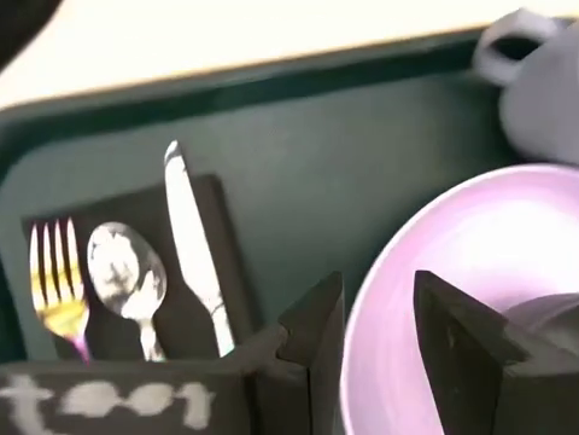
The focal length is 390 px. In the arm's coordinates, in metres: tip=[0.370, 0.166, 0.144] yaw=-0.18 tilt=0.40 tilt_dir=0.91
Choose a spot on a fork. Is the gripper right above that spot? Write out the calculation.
Fork: pixel (59, 301)
Spot straight below the gripper: (320, 252)
Error right in the image ≈ -0.157 m
Error up in the image ≈ -0.026 m
Image right, in the arm's axes = (cos(yaw), sin(yaw)) = (cos(-0.18), sin(-0.18)) = (0.984, -0.179)
Image up, in the arm's axes = (-sin(yaw), cos(yaw)) = (0.179, 0.984)
Move = error right × image right + error up × image up = -0.157 × (0.984, -0.179) + (-0.026) × (0.179, 0.984) = (-0.159, 0.003) m
Goal = tip + move = (0.370, 0.166) + (-0.159, 0.003) = (0.211, 0.169) m
Length of the move = √((-0.159)² + 0.003²) = 0.159 m
Lined up (within 0.02 m)? 0.159 ≥ 0.02, so no
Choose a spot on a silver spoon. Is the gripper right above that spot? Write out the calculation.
Silver spoon: pixel (126, 271)
Spot straight below the gripper: (320, 252)
Error right in the image ≈ -0.119 m
Error up in the image ≈ -0.009 m
Image right, in the arm's axes = (cos(yaw), sin(yaw)) = (cos(-0.18), sin(-0.18)) = (0.984, -0.179)
Image up, in the arm's axes = (-sin(yaw), cos(yaw)) = (0.179, 0.984)
Move = error right × image right + error up × image up = -0.119 × (0.984, -0.179) + (-0.009) × (0.179, 0.984) = (-0.119, 0.012) m
Goal = tip + move = (0.370, 0.166) + (-0.119, 0.012) = (0.251, 0.178) m
Length of the move = √((-0.119)² + 0.012²) = 0.120 m
Lined up (within 0.02 m)? 0.120 ≥ 0.02, so no
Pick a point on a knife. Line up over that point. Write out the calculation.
Knife: pixel (193, 253)
Spot straight below the gripper: (320, 252)
Error right in the image ≈ -0.079 m
Error up in the image ≈ 0.001 m
Image right, in the arm's axes = (cos(yaw), sin(yaw)) = (cos(-0.18), sin(-0.18)) = (0.984, -0.179)
Image up, in the arm's axes = (-sin(yaw), cos(yaw)) = (0.179, 0.984)
Move = error right × image right + error up × image up = -0.079 × (0.984, -0.179) + 0.001 × (0.179, 0.984) = (-0.078, 0.015) m
Goal = tip + move = (0.370, 0.166) + (-0.078, 0.015) = (0.292, 0.181) m
Length of the move = √((-0.078)² + 0.015²) = 0.079 m
Lined up already (within 0.02 m)? 0.079 ≥ 0.02, so no
